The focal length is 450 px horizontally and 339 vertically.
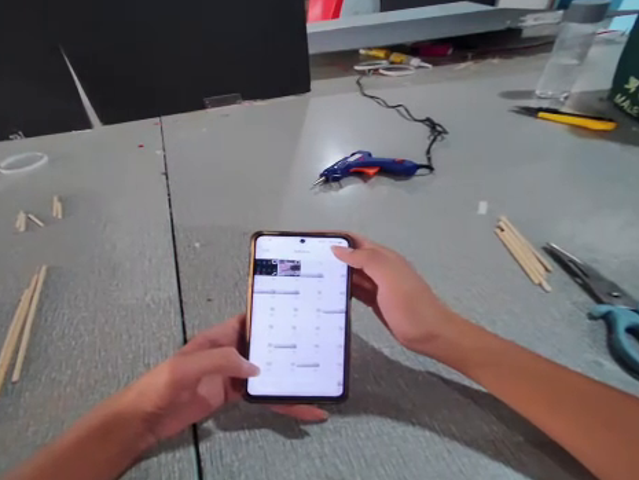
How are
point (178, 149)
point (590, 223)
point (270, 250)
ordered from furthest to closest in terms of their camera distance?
point (178, 149), point (590, 223), point (270, 250)

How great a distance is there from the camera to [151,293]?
1.544ft

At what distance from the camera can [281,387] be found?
331 mm

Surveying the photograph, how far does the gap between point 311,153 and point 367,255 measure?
1.498 ft

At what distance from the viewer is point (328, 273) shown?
34.4cm

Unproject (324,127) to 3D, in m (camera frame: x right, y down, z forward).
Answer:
(0.005, -0.268, 0.808)

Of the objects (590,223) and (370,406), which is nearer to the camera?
(370,406)

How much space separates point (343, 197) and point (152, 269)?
284mm

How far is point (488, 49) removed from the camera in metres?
1.186

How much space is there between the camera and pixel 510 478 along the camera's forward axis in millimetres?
329

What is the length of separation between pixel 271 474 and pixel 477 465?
0.143 m

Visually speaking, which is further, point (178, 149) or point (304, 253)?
point (178, 149)

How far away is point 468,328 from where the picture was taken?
32.2 cm

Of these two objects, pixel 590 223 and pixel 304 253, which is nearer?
pixel 304 253

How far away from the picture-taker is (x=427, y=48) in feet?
3.784

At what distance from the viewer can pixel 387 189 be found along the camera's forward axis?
0.635 meters

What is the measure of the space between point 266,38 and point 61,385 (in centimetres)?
83.4

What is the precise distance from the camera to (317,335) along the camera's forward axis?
0.342 metres

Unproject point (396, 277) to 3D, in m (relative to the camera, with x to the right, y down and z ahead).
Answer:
(0.049, 0.034, 0.312)

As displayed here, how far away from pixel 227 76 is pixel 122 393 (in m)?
0.820

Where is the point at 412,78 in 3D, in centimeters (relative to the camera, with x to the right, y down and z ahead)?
(19.7, -46.9, 100.2)

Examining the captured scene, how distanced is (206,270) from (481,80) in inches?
32.43

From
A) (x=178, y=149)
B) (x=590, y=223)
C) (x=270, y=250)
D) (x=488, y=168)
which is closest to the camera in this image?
(x=270, y=250)
